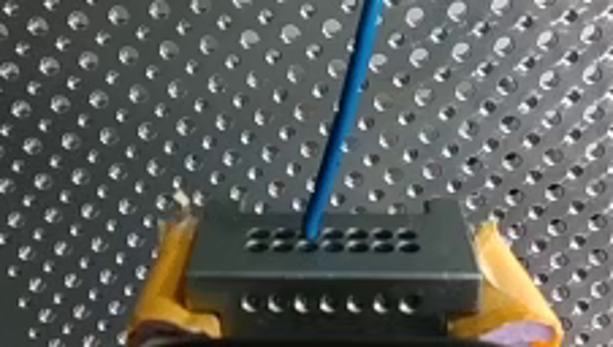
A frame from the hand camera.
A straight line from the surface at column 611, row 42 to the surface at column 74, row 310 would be 31 centimeters long.
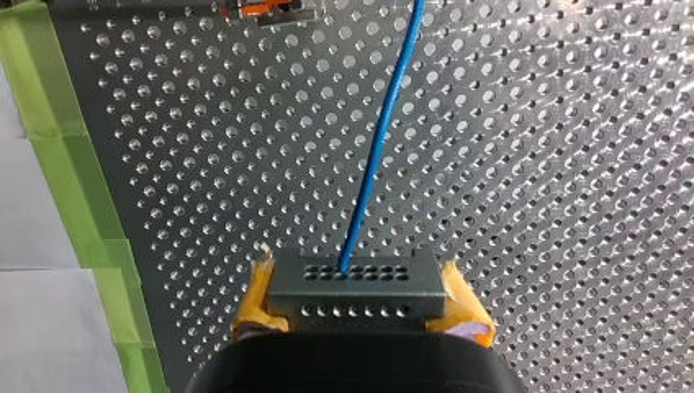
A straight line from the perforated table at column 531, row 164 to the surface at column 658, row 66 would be 11 centimeters long.
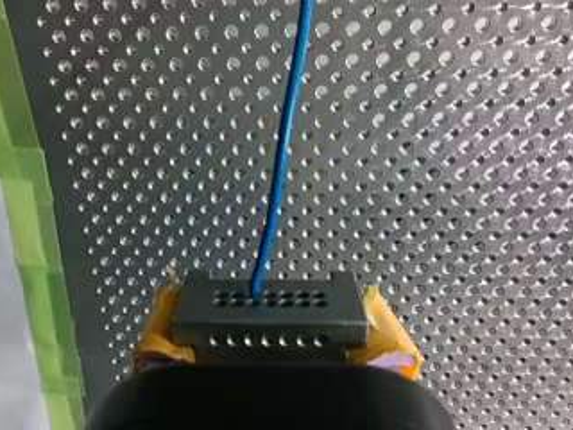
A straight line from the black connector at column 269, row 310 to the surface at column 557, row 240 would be 35 centimeters long.
